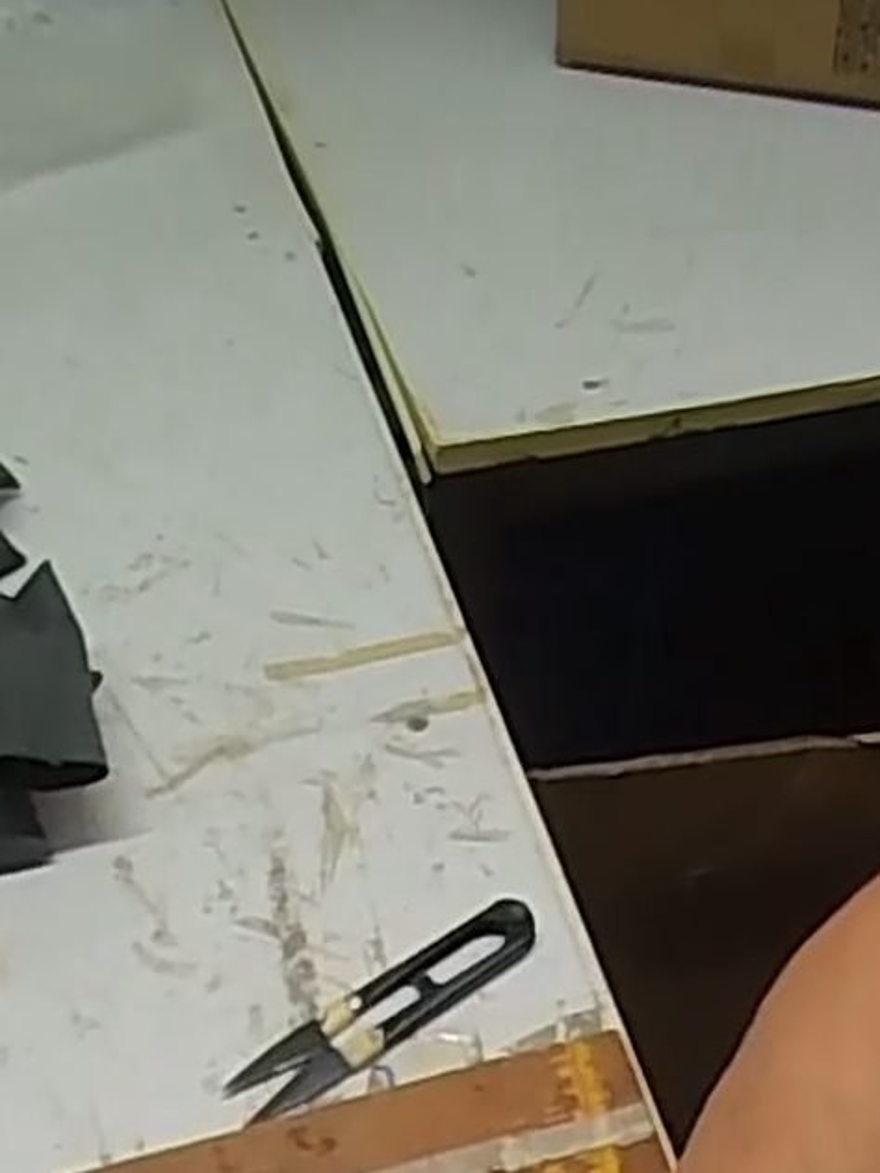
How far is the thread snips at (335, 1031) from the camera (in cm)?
41.1
